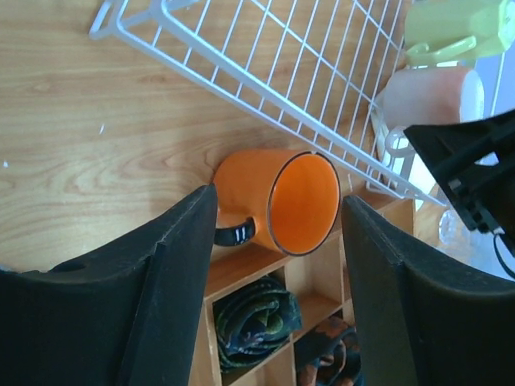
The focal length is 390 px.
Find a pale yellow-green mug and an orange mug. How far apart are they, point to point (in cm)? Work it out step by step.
Pale yellow-green mug: pixel (472, 26), depth ≈ 43.8 cm
Orange mug: pixel (286, 191), depth ≈ 38.8 cm
Gap across the image ≈ 27.8 cm
Depth gap = 43.8 - 38.8 = 5.0 cm
Distance = sqrt(gap across the image^2 + depth gap^2) = sqrt(27.8^2 + 5.0^2) = 28.2 cm
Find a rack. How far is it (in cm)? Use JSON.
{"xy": [310, 81], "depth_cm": 44.5}
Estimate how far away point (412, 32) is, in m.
0.492
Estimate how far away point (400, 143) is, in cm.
53.5
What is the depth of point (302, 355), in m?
0.385
